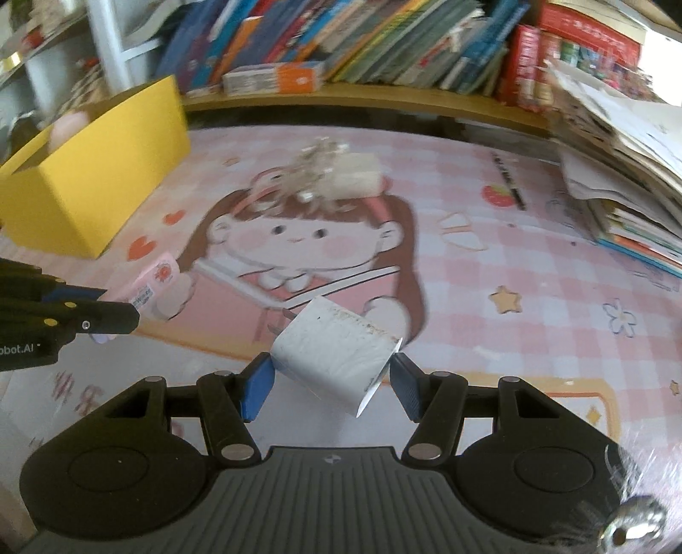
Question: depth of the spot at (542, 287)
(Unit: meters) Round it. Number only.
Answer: 0.22

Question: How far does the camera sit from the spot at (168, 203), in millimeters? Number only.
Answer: 310

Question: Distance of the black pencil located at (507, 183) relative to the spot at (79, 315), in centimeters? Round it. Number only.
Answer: 40

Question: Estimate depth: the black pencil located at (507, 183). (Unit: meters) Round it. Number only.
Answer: 0.31

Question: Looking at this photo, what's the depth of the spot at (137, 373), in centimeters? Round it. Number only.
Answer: 19

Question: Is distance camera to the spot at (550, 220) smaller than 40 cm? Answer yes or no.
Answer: yes

